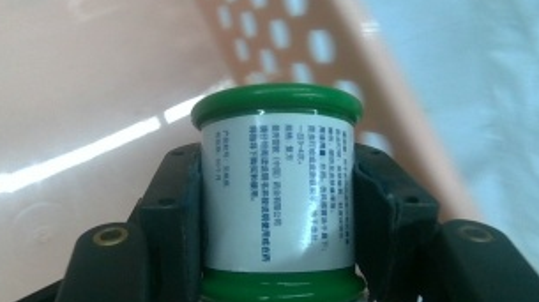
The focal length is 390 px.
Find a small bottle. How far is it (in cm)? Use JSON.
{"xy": [264, 211], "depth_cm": 7.2}
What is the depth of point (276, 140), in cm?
7.2
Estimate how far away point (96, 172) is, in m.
0.152
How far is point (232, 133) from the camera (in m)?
0.075
